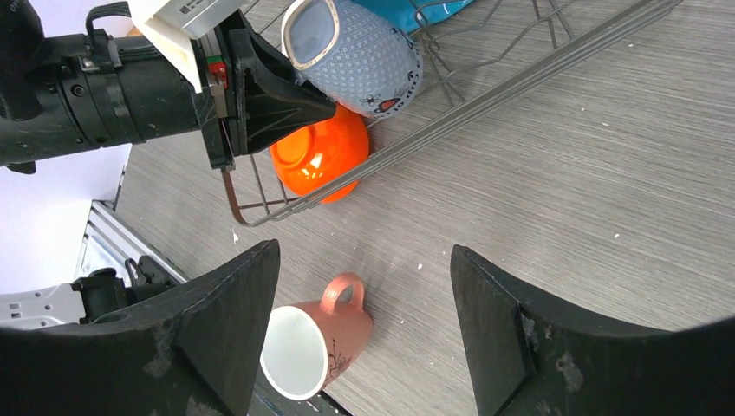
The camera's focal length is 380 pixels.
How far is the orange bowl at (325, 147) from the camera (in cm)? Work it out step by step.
Physical span ≈ 10.2 cm
Edges: (279, 176), (364, 125)
Span in the image = √((364 − 279)² + (176 − 125)²) = 99 px
Depth = focal length × physical span ÷ span in the image = 380 × 10.2 ÷ 99 = 39.2 cm
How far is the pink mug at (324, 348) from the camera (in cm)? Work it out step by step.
Physical span ≈ 7.1 cm
Edges: (300, 303), (338, 375)
Span in the image = √((338 − 300)² + (375 − 303)²) = 81 px
Depth = focal length × physical span ÷ span in the image = 380 × 7.1 ÷ 81 = 33.3 cm
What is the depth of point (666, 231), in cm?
28.3
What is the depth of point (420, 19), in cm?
36.2
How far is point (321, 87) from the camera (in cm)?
24.8
